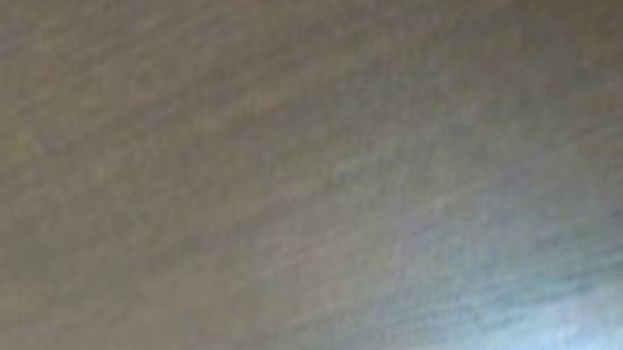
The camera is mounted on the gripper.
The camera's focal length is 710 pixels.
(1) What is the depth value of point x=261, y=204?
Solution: I'd say 12.6 in.
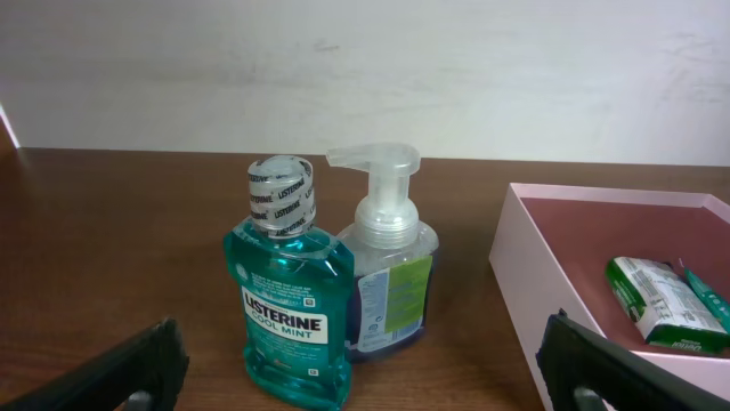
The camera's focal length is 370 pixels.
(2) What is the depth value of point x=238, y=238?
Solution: I'd say 7.9 in.
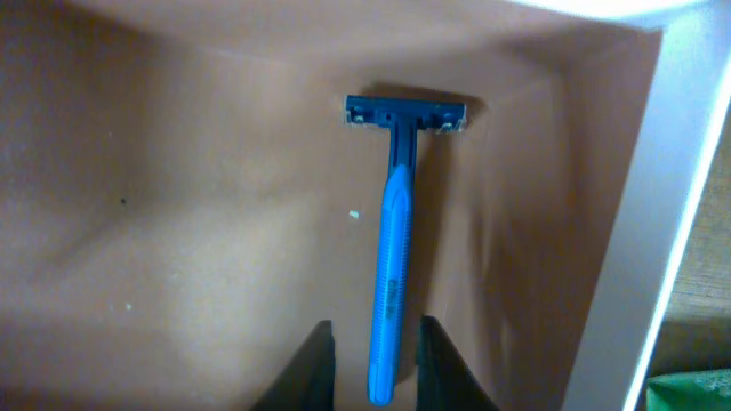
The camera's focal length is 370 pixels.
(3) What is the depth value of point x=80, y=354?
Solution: I'd say 5.8 in.
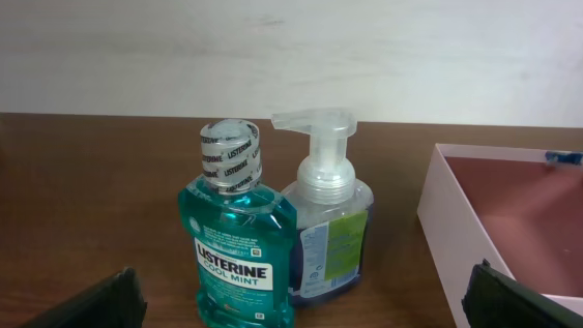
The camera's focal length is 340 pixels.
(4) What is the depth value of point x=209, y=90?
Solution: I'd say 23.7 in.
